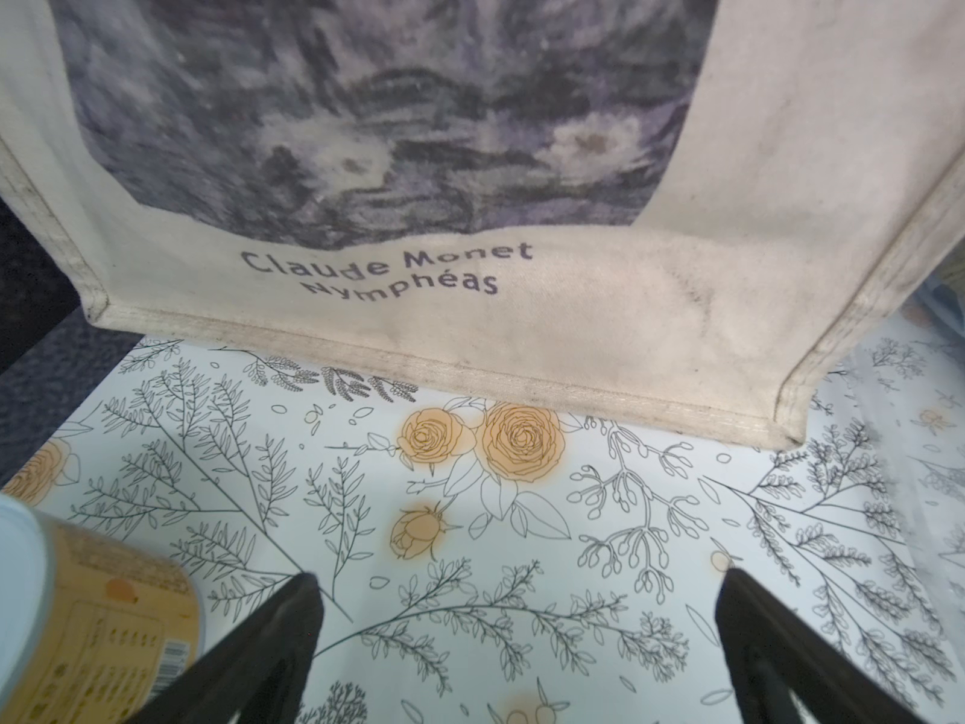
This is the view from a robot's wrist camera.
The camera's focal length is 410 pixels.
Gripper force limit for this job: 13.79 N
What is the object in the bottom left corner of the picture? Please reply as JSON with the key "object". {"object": "orange-yellow cylindrical container with a pale lid and a barcode"}
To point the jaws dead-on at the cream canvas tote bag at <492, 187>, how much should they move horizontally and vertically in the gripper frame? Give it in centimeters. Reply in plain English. Slide 0.5 centimetres left and 7.7 centimetres up.
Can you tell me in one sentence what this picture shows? A cream fabric bag printed with a Monet water lily painting hangs over a floral-patterned surface, with an orange-yellow container at the lower left and two dark gripper fingers at the bottom.
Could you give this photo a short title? Art bag above floral tablecloth
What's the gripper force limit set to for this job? 13.79 N
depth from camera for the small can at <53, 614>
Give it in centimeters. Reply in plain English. The depth is 9.3 centimetres.
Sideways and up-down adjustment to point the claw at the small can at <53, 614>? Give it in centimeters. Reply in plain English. I'd say 10.5 centimetres left and 0.3 centimetres down.
